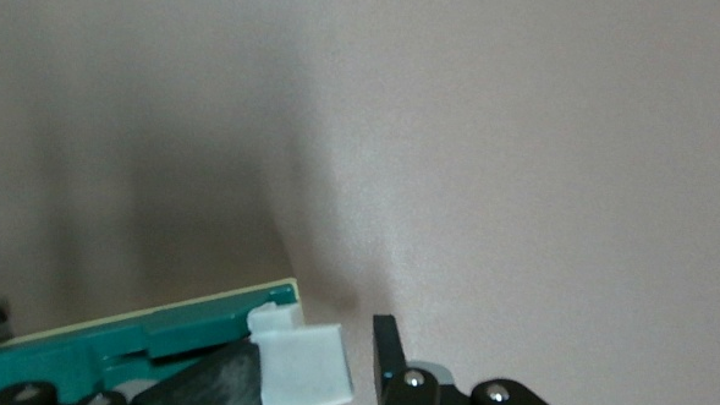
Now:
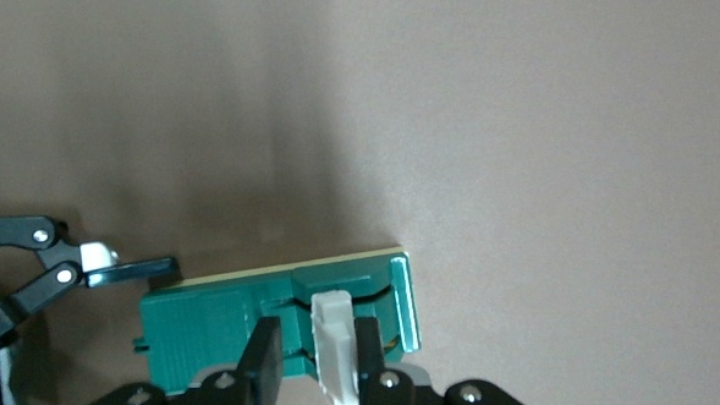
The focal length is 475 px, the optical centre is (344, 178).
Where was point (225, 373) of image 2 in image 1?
on the gripper
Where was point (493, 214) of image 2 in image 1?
[403, 232]
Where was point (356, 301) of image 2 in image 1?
[212, 347]
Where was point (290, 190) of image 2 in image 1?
[155, 213]
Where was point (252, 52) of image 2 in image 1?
[105, 48]
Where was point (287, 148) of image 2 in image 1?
[151, 163]
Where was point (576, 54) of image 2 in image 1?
[487, 45]
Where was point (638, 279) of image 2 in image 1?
[573, 298]
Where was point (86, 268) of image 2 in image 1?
out of view
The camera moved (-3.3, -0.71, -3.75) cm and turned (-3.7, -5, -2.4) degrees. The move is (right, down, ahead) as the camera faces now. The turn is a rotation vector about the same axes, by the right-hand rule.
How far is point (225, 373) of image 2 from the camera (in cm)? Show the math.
Same point in image 1: it moves with the camera, so can't triangulate
Depth ≈ 12.0 cm
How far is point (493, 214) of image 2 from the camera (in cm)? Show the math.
Same point in image 1: (403, 232)
Lens distortion: small
Without the rotation = (403, 232) rotated by (3.7, 5, 2.4) degrees = (444, 205)
Shift in x = 444 − 493 = -49 px
Pixels from centre = 444 − 344 = 100 px
Depth = (focal length × move right − pixels from centre × move ahead) / shift = (475 × (-3.3) − 100 × (-3.75)) / (-49) = (-1567.5 − (-375)) / (-49) = -1192.5 / (-49) = 24.3 cm
